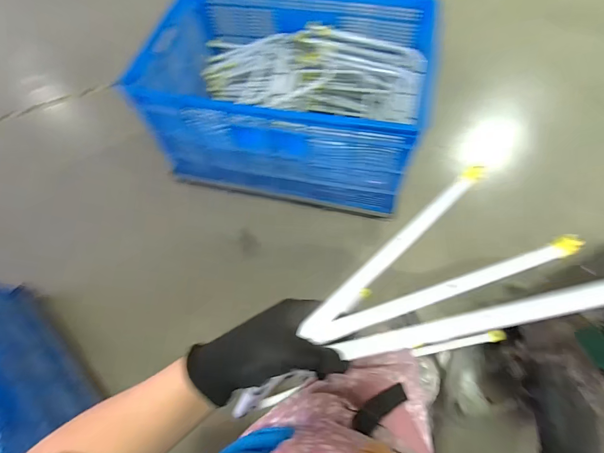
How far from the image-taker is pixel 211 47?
1586 millimetres

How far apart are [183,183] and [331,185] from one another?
2.596 ft

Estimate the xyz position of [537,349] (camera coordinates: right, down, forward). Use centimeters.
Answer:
(74.1, 38.2, 106.9)

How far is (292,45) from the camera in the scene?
57.52 inches

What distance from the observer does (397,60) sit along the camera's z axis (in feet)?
4.527

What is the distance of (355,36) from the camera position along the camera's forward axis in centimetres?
139.3

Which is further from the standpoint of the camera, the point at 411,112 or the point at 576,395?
the point at 411,112

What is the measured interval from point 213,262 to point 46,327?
819mm

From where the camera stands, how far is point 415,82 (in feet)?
4.510

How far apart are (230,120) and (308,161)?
0.340 m

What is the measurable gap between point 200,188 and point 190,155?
26.5 centimetres

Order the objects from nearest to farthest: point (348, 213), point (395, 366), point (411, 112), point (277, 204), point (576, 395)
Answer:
point (576, 395) < point (395, 366) < point (411, 112) < point (348, 213) < point (277, 204)

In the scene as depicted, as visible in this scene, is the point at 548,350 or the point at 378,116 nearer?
the point at 548,350

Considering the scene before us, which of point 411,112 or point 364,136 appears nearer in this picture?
point 364,136

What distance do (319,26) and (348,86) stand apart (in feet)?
0.917

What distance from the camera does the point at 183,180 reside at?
5.551 feet

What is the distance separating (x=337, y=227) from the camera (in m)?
1.661

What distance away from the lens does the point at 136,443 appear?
0.279 meters

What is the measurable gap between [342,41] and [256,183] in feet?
2.481

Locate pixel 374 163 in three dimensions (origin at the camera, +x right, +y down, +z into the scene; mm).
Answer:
(273, -240, 1237)

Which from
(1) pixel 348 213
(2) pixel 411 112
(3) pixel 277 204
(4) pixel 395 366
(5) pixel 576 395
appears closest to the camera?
(5) pixel 576 395

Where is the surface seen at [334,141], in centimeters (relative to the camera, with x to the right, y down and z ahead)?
(11.6, -30.6, 117.5)

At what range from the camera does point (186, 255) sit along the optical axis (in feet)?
6.383
